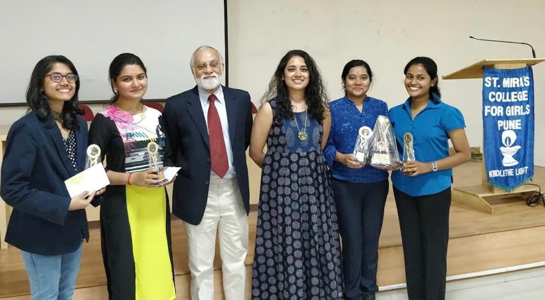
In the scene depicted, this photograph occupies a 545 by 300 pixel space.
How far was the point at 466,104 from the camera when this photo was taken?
5.97 metres

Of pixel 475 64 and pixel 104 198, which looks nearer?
pixel 104 198

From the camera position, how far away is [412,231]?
2.38 m

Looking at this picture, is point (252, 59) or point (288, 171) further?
point (252, 59)

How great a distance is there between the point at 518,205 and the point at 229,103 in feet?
9.25

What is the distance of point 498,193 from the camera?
3.68 meters

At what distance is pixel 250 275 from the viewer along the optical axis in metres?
2.60

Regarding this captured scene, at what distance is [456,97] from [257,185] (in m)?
3.54

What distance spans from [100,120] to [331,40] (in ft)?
12.4

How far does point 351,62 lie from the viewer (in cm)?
229

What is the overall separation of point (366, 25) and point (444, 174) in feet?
11.2

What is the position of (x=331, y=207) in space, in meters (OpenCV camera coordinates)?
(0.31, 0.30, 2.31)

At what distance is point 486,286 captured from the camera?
9.74ft

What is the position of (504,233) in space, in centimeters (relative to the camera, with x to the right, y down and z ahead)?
(162, 59, 308)

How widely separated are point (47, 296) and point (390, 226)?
2.37 m

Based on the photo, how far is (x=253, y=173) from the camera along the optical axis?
3736 millimetres

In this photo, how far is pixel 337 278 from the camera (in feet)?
7.50

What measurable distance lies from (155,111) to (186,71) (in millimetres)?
2457

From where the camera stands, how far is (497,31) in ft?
19.3

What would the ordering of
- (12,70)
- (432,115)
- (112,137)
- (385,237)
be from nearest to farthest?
(112,137)
(432,115)
(385,237)
(12,70)

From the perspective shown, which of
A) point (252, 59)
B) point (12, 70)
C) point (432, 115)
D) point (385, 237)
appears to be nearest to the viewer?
point (432, 115)

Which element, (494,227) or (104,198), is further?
(494,227)

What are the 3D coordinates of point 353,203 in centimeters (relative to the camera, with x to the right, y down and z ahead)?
(43, 28, 231)
